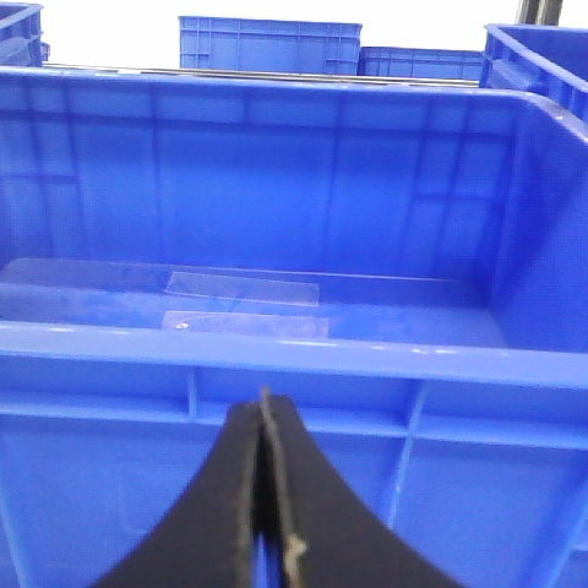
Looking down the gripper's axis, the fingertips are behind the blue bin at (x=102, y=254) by 394 mm.
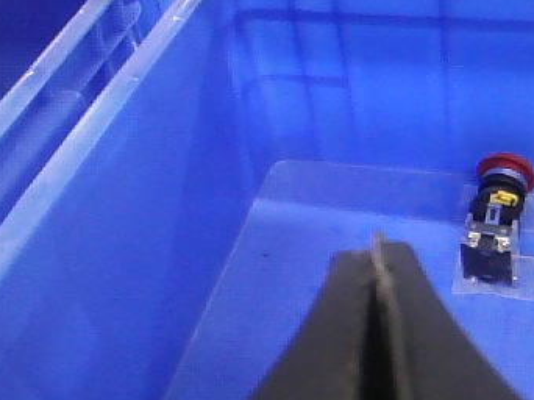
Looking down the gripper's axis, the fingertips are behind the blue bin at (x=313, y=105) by 382 mm.
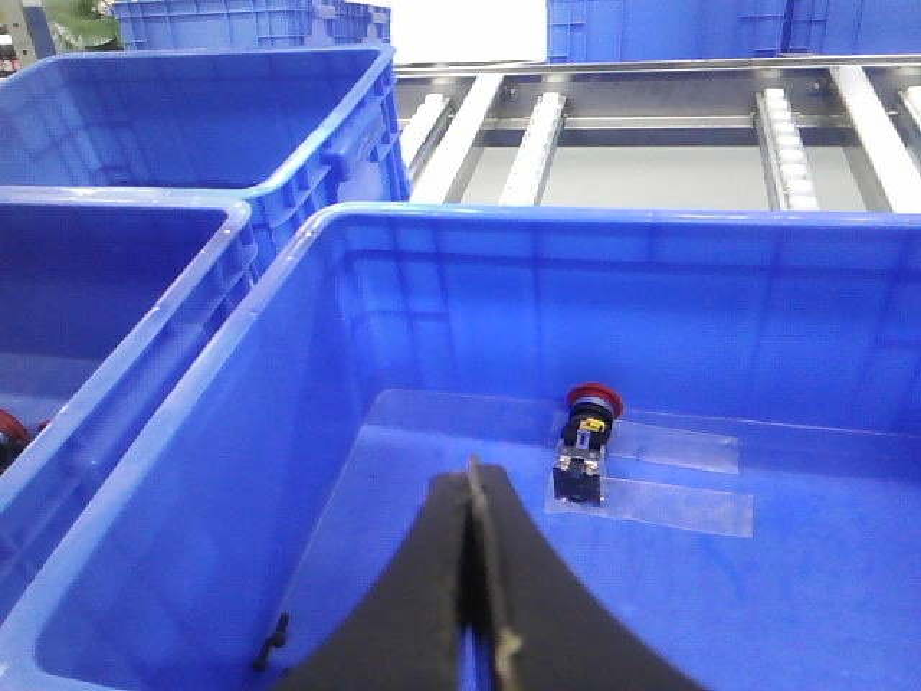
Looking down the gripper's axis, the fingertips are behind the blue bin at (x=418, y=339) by 382 mm.
